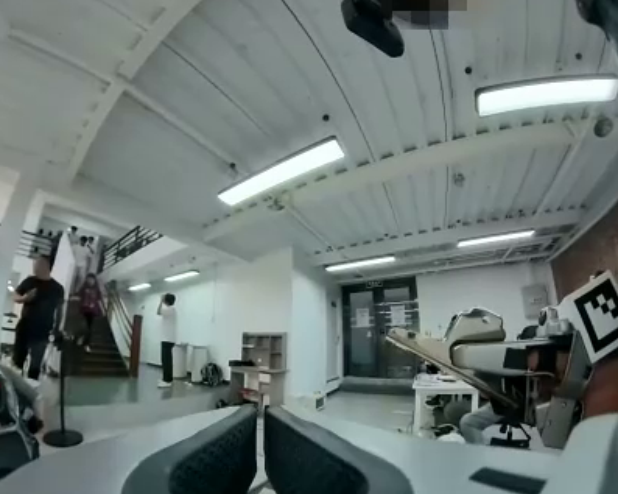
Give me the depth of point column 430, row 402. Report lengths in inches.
117.9 in
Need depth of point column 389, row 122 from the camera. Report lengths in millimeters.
1963 mm
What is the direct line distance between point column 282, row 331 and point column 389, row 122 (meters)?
3.087 m
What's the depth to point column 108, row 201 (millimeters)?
2163 mm
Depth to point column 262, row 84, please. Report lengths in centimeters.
155.5 cm
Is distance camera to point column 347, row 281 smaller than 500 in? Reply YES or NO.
YES
